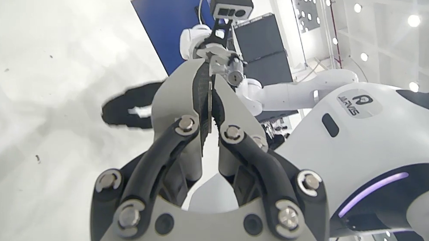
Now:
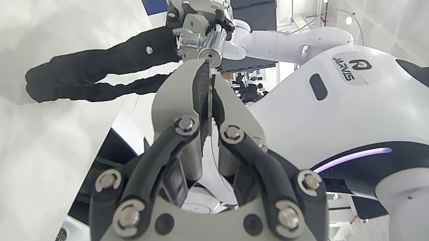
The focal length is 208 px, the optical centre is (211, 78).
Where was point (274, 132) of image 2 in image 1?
hidden
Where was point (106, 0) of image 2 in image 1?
[138, 74]
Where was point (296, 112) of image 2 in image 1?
[315, 151]
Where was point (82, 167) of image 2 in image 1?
hidden
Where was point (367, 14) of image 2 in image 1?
[381, 48]
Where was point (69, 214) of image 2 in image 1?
out of view
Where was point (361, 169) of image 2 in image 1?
[387, 199]
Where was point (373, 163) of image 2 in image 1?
[396, 191]
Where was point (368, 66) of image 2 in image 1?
[370, 100]
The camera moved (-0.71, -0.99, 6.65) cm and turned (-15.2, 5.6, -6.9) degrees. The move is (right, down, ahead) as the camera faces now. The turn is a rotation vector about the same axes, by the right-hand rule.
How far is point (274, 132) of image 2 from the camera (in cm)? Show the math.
Match in image 1: hidden, so can't triangulate
Depth ≈ 41.7 cm
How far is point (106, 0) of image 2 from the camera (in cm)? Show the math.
Match in image 1: (138, 74)
Lens distortion: small
Corrected for the turn = (138, 74) rotated by (15.2, -5.6, 6.9) degrees = (115, 5)
Parallax in x = 115 − 106 = 9 px, too small to triangulate
Depth ≈ 46.6 cm
